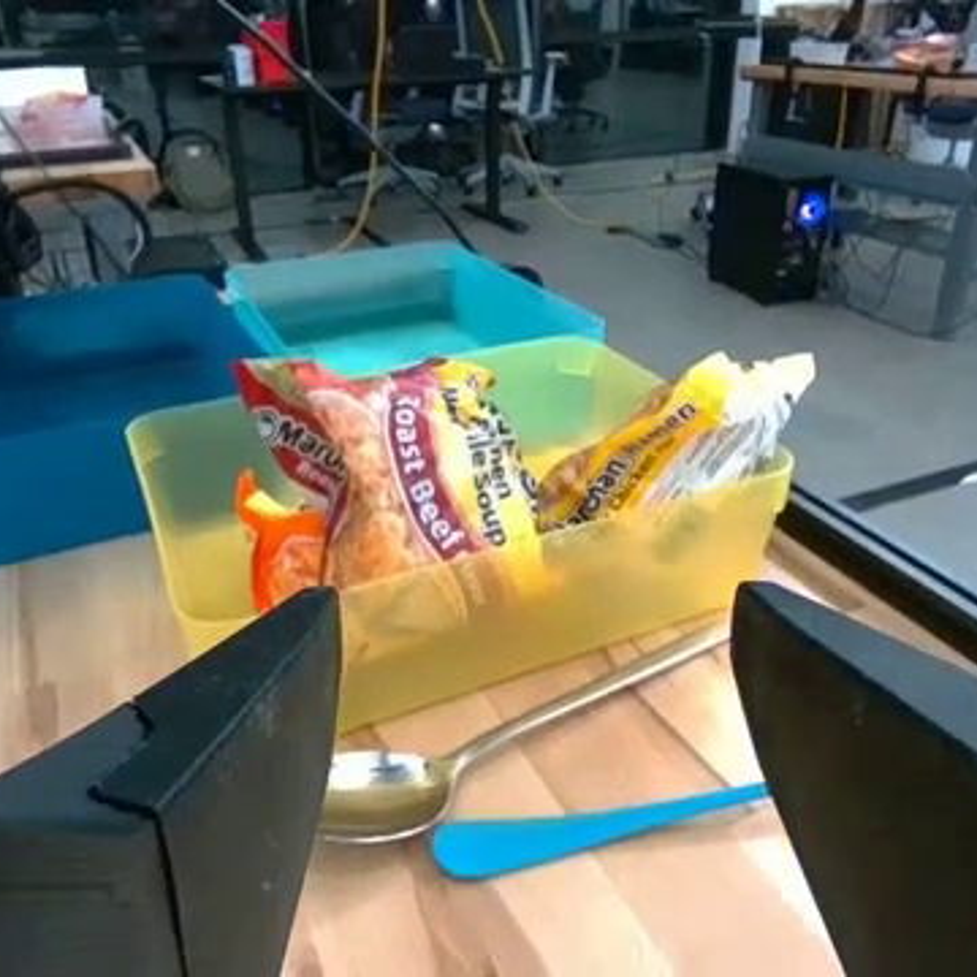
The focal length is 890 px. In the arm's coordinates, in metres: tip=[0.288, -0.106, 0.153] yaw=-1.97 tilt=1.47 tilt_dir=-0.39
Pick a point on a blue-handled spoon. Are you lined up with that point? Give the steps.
Blue-handled spoon: pixel (519, 839)
Where the gripper would land, going straight down: below the image
Error right in the image ≈ -0.005 m
Error up in the image ≈ 0.112 m
Image right, in the arm's axes = (cos(yaw), sin(yaw)) = (cos(-1.97), sin(-1.97)) = (-0.389, -0.921)
Image up, in the arm's axes = (-sin(yaw), cos(yaw)) = (0.921, -0.389)
Move = error right * image right + error up * image up = -0.005 * (-0.389, -0.921) + 0.112 * (0.921, -0.389) = (0.105, -0.039) m
Target = tip + move = (0.288, -0.106) + (0.105, -0.039) = (0.393, -0.145) m
Distance to move = sqrt(0.105^2 + (-0.039)^2) = 0.112 m
Lined up (within 0.02 m)? 0.112 >= 0.02, so no
